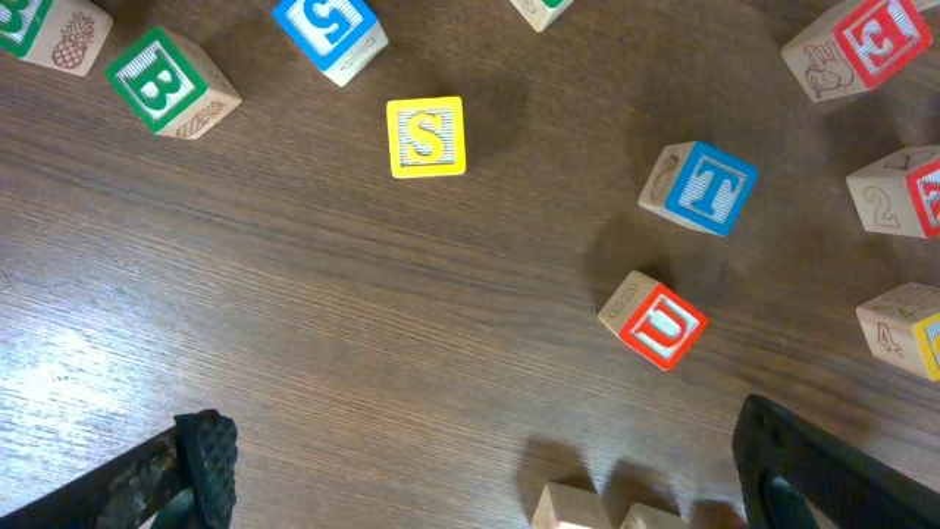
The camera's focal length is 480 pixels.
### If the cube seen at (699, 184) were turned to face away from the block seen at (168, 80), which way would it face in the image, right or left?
right

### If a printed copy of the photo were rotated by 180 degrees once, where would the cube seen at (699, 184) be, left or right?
left

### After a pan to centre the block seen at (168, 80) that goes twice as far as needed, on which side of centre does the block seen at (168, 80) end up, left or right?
right

